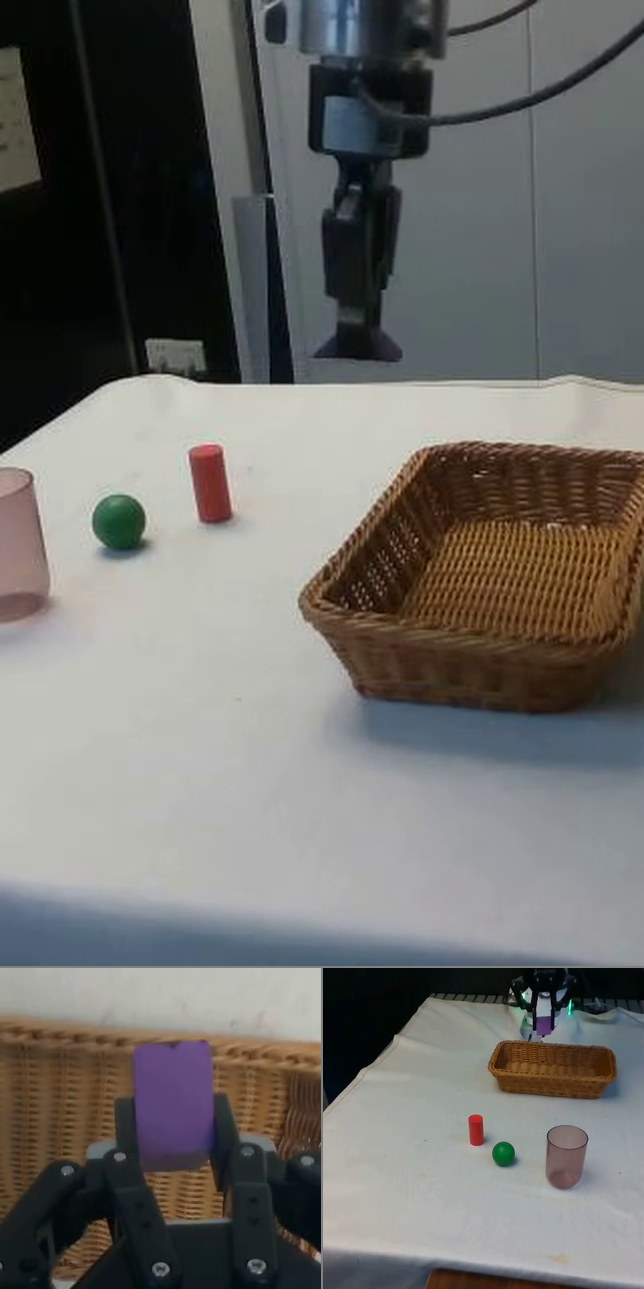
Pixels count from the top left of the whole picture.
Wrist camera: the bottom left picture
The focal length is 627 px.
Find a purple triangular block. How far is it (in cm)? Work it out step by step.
Position in the image: (173, 1103)
Edges: (171, 1043), (177, 1170)
Size in the image = √((177 − 171)² + (1170 − 1043)²) = 127 px
Physical size ≈ 4.1 cm
Depth = focal length × physical size / size in the image = 627 × 4.1 / 127 = 20.2 cm
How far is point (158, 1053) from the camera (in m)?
0.20
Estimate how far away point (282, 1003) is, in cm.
39.5
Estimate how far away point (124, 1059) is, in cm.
41.1
